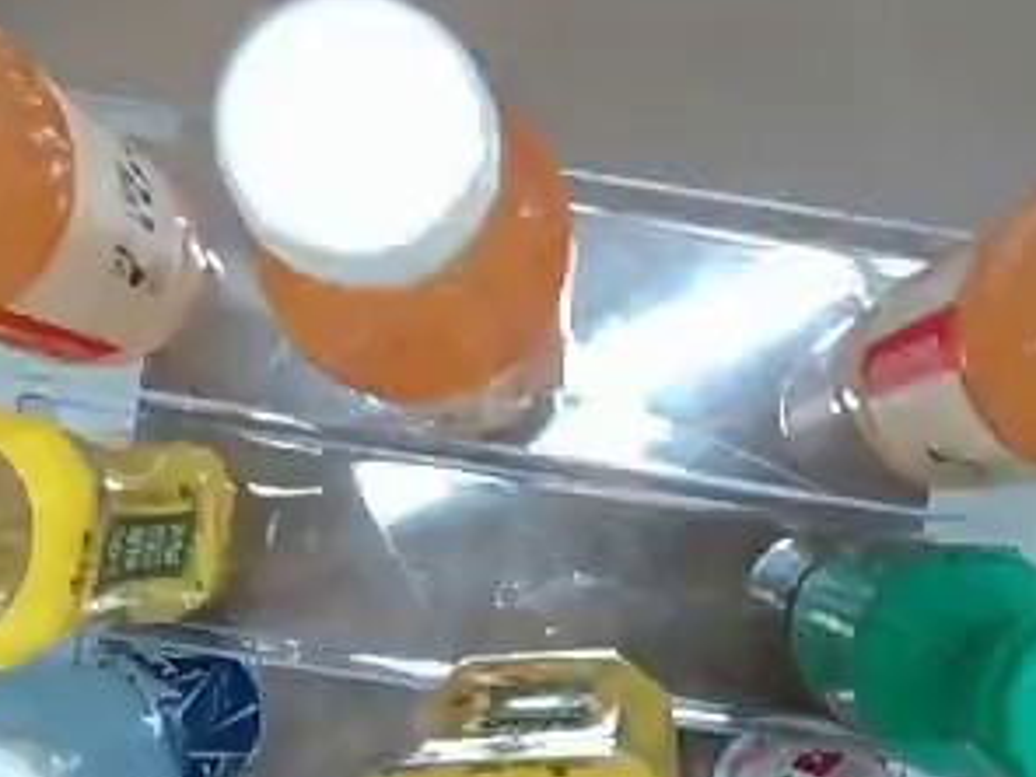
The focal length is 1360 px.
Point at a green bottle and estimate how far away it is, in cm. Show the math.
Position in the image: (950, 656)
Edge pixels: (943, 775), (1007, 550)
Size in pixels = √((1007 − 943)² + (775 − 550)²) = 234 px
Physical size ≈ 6.2 cm
Distance = focal length × physical size ÷ size in pixels = 1360 × 6.2 ÷ 234 = 36.0 cm
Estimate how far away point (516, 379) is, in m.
0.294
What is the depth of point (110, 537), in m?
0.346
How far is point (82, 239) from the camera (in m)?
0.289
